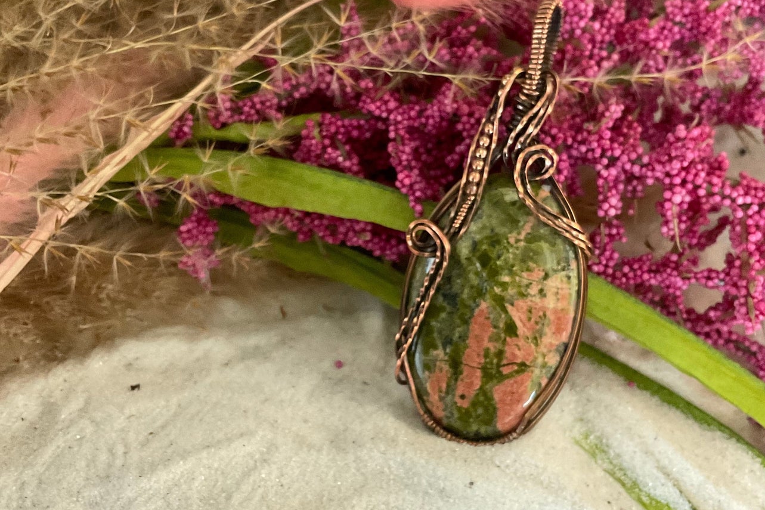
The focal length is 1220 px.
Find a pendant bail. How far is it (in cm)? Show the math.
Position in the image: (539, 55)
Edge pixels: (518, 119), (555, 0)
Apparent size = sqrt((555 - 518)^2 + (119 - 0)^2) = 125 px
True size: about 1.6 cm
Distance = focal length * true size / apparent size = 1220 * 1.6 / 125 = 15.6 cm
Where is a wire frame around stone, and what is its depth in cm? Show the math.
Position in the image: (467, 205)
Edge pixels: (451, 439), (545, 4)
Apparent size = sqrt((545 - 451)^2 + (439 - 4)^2) = 445 px
True size: about 5.9 cm
Distance = focal length * true size / apparent size = 1220 * 5.9 / 445 = 16.2 cm
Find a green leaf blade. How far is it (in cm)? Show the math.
Position in the image: (276, 184)
Edge pixels: (135, 158), (414, 214)
Apparent size = sqrt((414 - 135)^2 + (214 - 158)^2) = 285 px
True size: about 3.9 cm
Distance = focal length * true size / apparent size = 1220 * 3.9 / 285 = 16.7 cm
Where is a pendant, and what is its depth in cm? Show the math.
Position in the image: (496, 273)
Edge pixels: (467, 439), (542, 4)
Apparent size = sqrt((542 - 467)^2 + (439 - 4)^2) = 441 px
True size: about 6.0 cm
Distance = focal length * true size / apparent size = 1220 * 6.0 / 441 = 16.6 cm
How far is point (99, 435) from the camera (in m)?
0.17
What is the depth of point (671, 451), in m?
0.18
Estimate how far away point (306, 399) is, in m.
0.18
